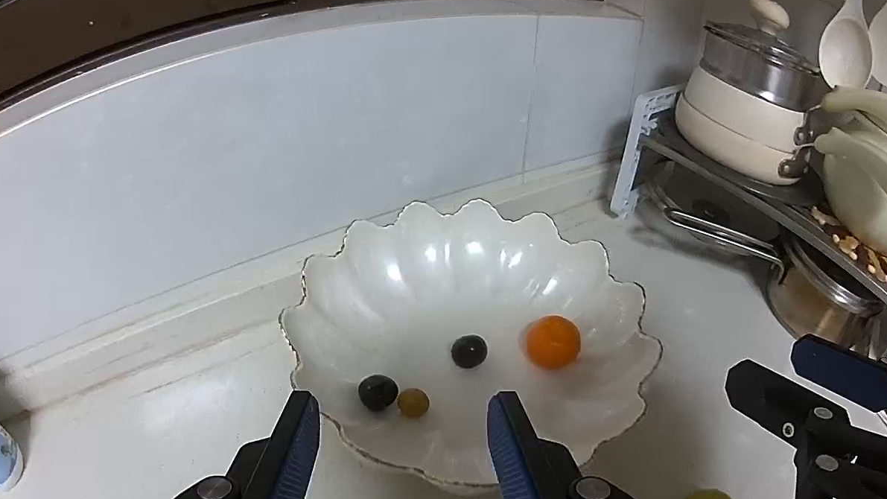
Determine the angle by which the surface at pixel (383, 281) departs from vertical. Approximately 44°
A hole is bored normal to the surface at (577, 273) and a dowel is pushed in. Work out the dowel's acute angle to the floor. Approximately 42°
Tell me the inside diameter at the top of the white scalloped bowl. Approximately 26.3 centimeters
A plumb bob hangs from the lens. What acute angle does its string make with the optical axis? Approximately 52°
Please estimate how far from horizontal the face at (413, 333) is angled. Approximately 2°
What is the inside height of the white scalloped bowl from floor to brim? Approximately 5.9 centimeters
